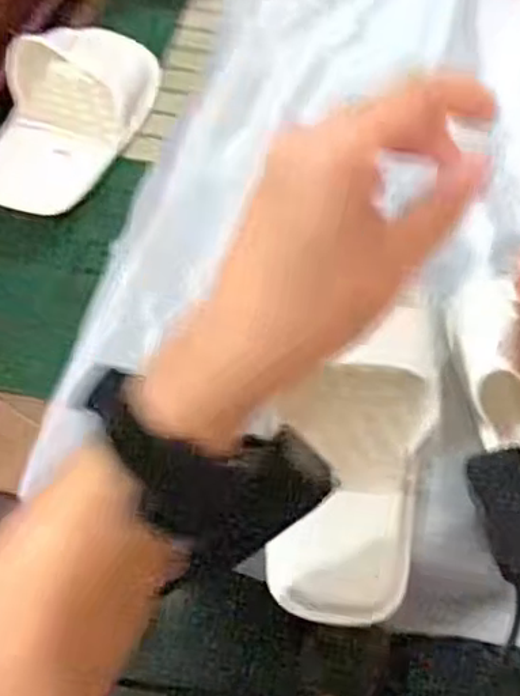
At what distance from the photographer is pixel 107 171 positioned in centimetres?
62.1

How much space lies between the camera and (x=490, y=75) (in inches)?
27.65

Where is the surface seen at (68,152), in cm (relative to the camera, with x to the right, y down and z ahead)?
(-14.1, -14.0, 61.1)

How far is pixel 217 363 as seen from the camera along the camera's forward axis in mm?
281

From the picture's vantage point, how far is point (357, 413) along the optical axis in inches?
18.78

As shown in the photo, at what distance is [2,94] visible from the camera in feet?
2.086

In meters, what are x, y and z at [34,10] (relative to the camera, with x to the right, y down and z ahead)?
(-0.184, -0.270, 0.690)

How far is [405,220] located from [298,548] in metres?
0.209

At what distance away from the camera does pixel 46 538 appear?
0.963ft

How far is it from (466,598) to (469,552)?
2.6 cm

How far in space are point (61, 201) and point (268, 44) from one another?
259mm

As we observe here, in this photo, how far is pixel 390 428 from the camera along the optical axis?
47.0 centimetres

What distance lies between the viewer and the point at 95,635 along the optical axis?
0.308 m

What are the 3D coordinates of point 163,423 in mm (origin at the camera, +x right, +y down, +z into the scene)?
(-34, 28, 277)

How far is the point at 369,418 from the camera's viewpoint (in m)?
0.476
